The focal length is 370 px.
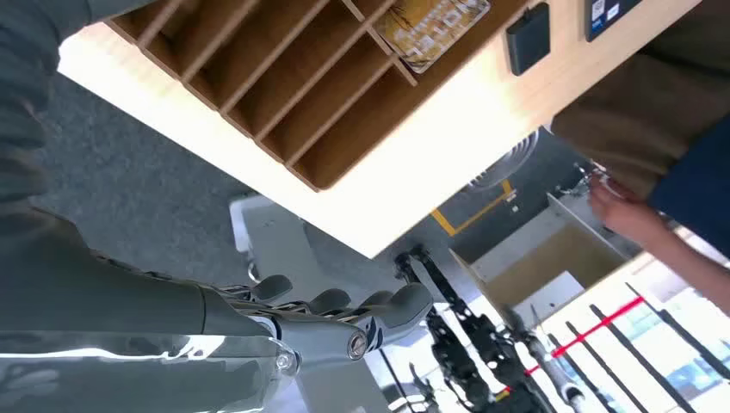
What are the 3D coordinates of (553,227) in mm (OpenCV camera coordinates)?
(1270, 109, 2475)

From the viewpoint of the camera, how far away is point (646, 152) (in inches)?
22.23

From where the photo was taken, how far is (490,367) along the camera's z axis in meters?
1.664

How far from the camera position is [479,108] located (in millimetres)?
467

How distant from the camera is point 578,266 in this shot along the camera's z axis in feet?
7.480

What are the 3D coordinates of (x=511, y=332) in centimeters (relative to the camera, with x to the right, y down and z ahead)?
(73.5, 60.2, 183.1)

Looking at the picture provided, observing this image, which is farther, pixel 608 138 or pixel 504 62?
pixel 608 138

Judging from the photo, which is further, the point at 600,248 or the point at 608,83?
the point at 600,248

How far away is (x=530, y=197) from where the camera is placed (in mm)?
2354

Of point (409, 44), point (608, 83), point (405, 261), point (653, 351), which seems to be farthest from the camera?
point (653, 351)

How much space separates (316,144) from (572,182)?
8.521ft

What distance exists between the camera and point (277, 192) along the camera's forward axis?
415 mm

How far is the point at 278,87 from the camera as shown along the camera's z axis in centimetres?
22.6

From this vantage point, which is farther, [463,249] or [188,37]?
[463,249]

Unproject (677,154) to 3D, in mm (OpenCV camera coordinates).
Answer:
(461, -84, 538)

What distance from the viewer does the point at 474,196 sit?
2.038m

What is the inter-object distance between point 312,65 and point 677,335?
3.757 metres

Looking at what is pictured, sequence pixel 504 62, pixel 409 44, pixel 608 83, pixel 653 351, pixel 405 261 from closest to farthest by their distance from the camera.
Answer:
1. pixel 409 44
2. pixel 504 62
3. pixel 608 83
4. pixel 405 261
5. pixel 653 351

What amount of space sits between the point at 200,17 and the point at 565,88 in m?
0.490

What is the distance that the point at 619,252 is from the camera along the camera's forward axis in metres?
2.076

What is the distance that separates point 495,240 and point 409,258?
0.844 m

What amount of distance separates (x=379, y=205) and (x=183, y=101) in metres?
0.292

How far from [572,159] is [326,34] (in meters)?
2.400
